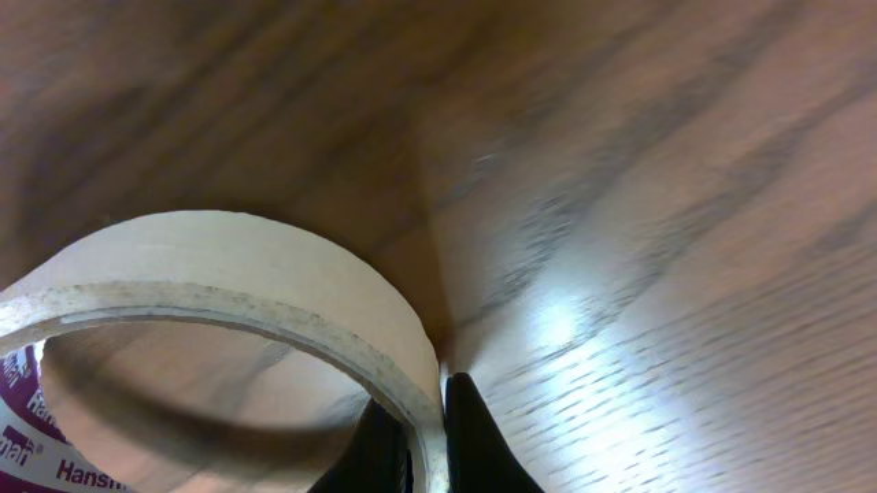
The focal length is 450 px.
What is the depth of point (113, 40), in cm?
7.1
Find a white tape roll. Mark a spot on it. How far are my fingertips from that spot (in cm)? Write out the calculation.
Where the fingertips would meet: pixel (433, 408), depth ≈ 9.5 cm
White tape roll: pixel (226, 269), depth ≈ 6.6 cm
Ahead = object depth - fingertip depth = 6.6 - 9.5 = -2.9 cm
Right of the fingertips ≈ -3.1 cm
Down from the fingertips ≈ -3.1 cm
Total distance = √(ahead² + right² + down²) = √((-2.9)² + (-3.1)² + (-3.1)²) = 5.3 cm
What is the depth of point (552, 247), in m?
0.088
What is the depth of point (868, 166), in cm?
8.0
